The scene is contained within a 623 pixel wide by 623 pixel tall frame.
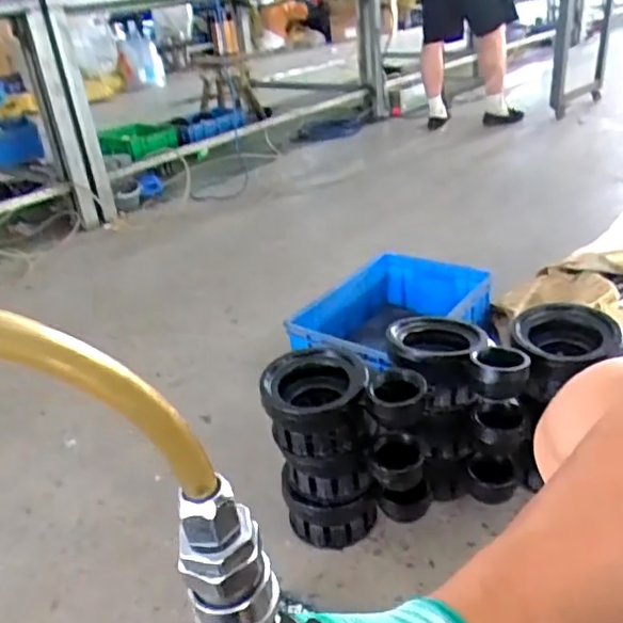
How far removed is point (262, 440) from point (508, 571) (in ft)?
2.79

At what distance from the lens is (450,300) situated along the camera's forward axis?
4.367 ft

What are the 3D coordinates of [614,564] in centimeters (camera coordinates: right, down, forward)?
(14.1, 11.8, 28.3)

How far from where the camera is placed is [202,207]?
2314 millimetres

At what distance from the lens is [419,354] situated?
33.41 inches

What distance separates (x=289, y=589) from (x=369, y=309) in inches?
27.07

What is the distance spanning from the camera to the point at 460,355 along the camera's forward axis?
2.695 ft

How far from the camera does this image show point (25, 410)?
1.26 meters

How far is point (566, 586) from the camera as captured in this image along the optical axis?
0.28 m

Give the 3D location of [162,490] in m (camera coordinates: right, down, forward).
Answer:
(-0.247, 0.297, 1.011)

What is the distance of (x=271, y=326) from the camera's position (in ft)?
4.91

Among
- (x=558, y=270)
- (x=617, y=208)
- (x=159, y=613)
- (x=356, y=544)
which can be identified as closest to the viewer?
(x=159, y=613)

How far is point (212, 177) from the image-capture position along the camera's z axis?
2.61m

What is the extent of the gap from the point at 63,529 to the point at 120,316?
0.53 metres

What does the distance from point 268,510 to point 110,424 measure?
1.342ft

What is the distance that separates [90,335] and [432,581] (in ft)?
3.00

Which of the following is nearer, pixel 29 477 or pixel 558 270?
pixel 29 477

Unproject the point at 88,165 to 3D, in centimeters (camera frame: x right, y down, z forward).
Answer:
(-69.9, -45.6, 190.5)

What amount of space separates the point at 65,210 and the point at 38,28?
63.4 cm

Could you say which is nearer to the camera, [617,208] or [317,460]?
[317,460]

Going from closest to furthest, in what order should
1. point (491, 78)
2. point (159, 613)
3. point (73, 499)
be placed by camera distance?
point (159, 613) → point (73, 499) → point (491, 78)

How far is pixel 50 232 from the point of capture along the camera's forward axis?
223.3cm

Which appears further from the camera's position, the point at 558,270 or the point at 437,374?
the point at 558,270
